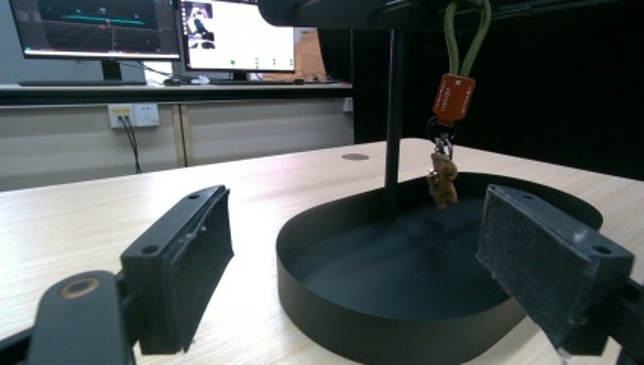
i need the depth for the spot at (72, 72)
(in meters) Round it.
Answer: 1.79 meters.
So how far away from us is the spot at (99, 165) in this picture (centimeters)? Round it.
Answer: 127 centimeters.
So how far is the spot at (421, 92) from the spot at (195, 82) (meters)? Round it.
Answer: 0.94 meters.
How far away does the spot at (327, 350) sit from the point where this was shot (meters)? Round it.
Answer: 0.17 meters.
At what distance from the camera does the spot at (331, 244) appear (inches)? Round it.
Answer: 11 inches.
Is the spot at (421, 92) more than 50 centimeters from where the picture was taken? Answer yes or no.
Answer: Yes.
